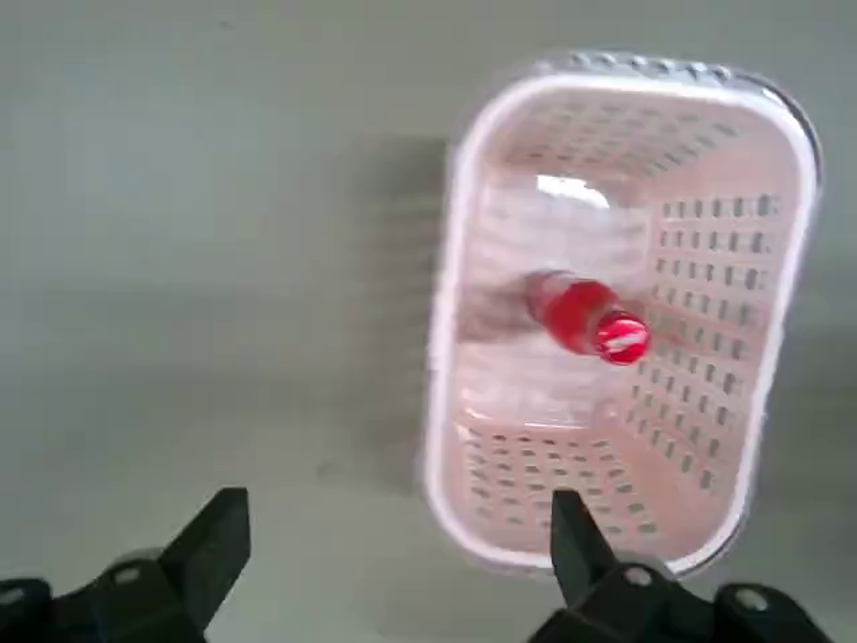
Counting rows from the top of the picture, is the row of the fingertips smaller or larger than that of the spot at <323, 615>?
smaller
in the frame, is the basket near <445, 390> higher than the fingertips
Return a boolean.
true
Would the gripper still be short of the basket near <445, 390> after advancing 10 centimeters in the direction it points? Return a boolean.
true
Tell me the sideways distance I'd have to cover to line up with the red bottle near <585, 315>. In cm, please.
right by 9.6 centimeters
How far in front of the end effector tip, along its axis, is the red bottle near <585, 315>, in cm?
15.6 centimeters
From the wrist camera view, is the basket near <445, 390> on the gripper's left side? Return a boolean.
false
